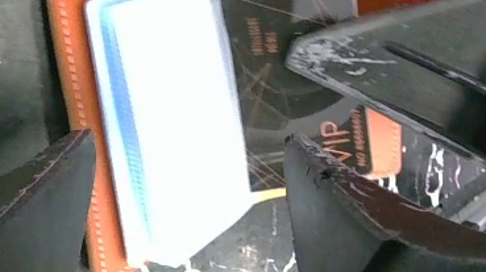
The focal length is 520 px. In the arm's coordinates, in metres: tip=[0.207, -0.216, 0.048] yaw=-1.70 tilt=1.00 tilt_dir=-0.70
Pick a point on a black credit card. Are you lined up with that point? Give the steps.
Black credit card: at (277, 66)
Going straight down, the gripper lands at: (131, 129)
Error right in the picture ≈ 0.062 m
Error up in the picture ≈ 0.019 m
Picture right, in the arm's axes = (cos(yaw), sin(yaw)) = (cos(-1.70), sin(-1.70)) = (-0.129, -0.992)
Picture up, in the arm's axes = (-sin(yaw), cos(yaw)) = (0.992, -0.129)
Move = error right * picture right + error up * picture up = 0.062 * (-0.129, -0.992) + 0.019 * (0.992, -0.129) = (0.011, -0.064) m
Goal = tip + move = (0.207, -0.216) + (0.011, -0.064) = (0.218, -0.280) m
Length of the move = sqrt(0.011^2 + (-0.064)^2) = 0.065 m
Lined up (within 0.02 m)? 0.065 >= 0.02, so no
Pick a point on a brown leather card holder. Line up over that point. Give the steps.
Brown leather card holder: at (69, 101)
Going straight down, the gripper lands at: (131, 129)
Error right in the picture ≈ -0.019 m
Error up in the picture ≈ 0.010 m
Picture right, in the arm's axes = (cos(yaw), sin(yaw)) = (cos(-1.70), sin(-1.70)) = (-0.129, -0.992)
Picture up, in the arm's axes = (-sin(yaw), cos(yaw)) = (0.992, -0.129)
Move = error right * picture right + error up * picture up = -0.019 * (-0.129, -0.992) + 0.010 * (0.992, -0.129) = (0.012, 0.018) m
Goal = tip + move = (0.207, -0.216) + (0.012, 0.018) = (0.219, -0.198) m
Length of the move = sqrt(0.012^2 + 0.018^2) = 0.022 m
Lined up before the move (within 0.02 m)? 0.022 >= 0.02, so no
